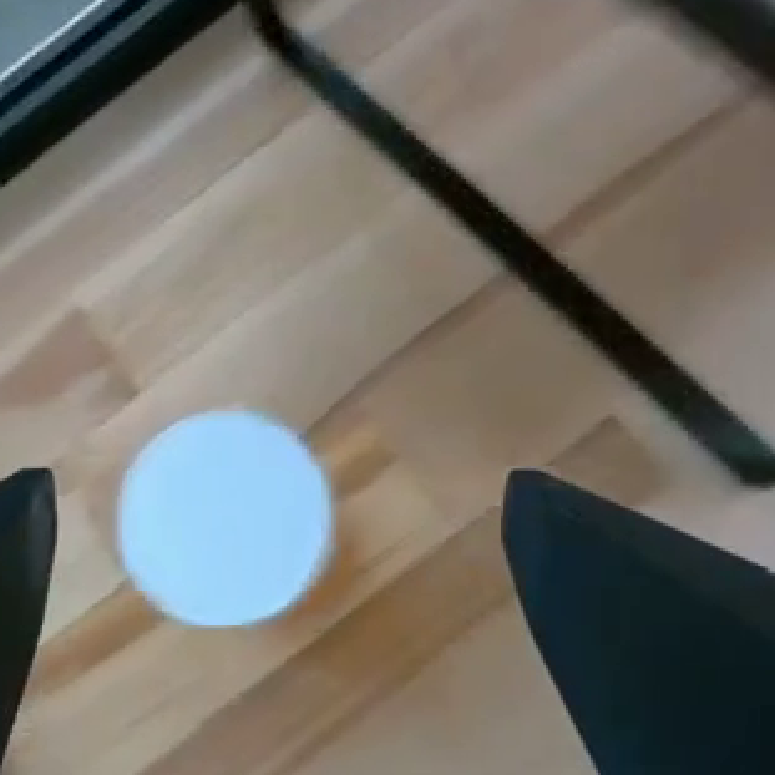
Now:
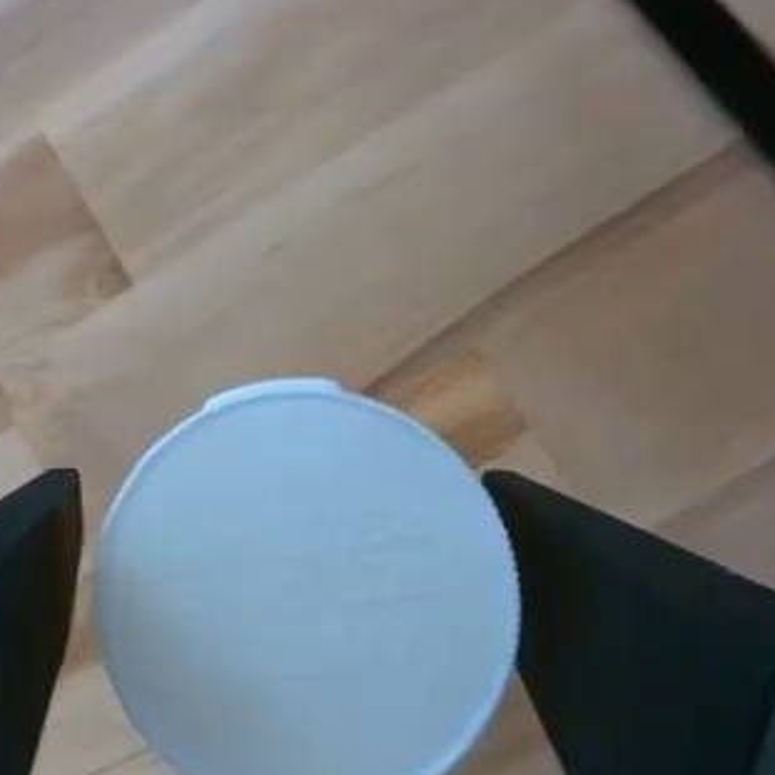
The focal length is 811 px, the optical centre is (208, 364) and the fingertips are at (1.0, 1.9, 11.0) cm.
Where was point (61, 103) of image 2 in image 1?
[88, 284]
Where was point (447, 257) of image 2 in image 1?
[336, 356]
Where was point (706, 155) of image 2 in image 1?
[486, 280]
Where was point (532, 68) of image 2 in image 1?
[376, 237]
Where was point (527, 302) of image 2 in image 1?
[387, 378]
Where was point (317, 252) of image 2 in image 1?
[254, 361]
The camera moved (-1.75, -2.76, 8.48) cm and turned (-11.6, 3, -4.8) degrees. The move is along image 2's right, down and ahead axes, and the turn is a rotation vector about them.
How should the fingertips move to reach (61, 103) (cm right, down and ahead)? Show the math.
Match in image 1: (88, 284)
Lens distortion: small
Without the rotation = (88, 284) rotated by (11.6, -3, 4.8) degrees = (53, 99)
Shift in x = 53 - 61 = -8 px, too small to triangulate
Estimated depth: about 16.8 cm
Right of the camera = (x - centre x) * depth / focal length = (61 - 208) * 16.8 / 811 = -3.0 cm
Down from the camera = (y - centre y) * depth / focal length = (103 - 364) * 16.8 / 811 = -5.4 cm
Offset = (right, down, depth) - fingertips = (-3.0, -5.4, 16.8) - (1.0, 1.9, 11.0) = (-4.0, -7.3, 5.8) cm
Between the fingers? no
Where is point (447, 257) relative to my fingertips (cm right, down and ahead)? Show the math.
Match in image 1: (336, 356)
Lens distortion: small
Without the rotation = (336, 356) rotated by (11.6, -3, 4.8) degrees = (302, 199)
Shift in x = 302 - 447 = -145 px
Pixels from centre = 302 - 208 = 94 px
Depth = (focal length * move right - pixels from centre * move ahead) / shift = (811 * (-1.75) - 94 * 8.48) / (-145) = (-1419.25 - 797.12) / (-145) = -2216.37 / (-145) = 15.3 cm
Right of the camera = (x - centre x) * depth / focal length = (447 - 208) * 15.3 / 811 = 4.5 cm
Down from the camera = (y - centre y) * depth / focal length = (257 - 364) * 15.3 / 811 = -2.0 cm
Offset = (right, down, depth) - fingertips = (4.5, -2.0, 15.3) - (1.0, 1.9, 11.0) = (3.5, -3.9, 4.3) cm
Between the fingers? no
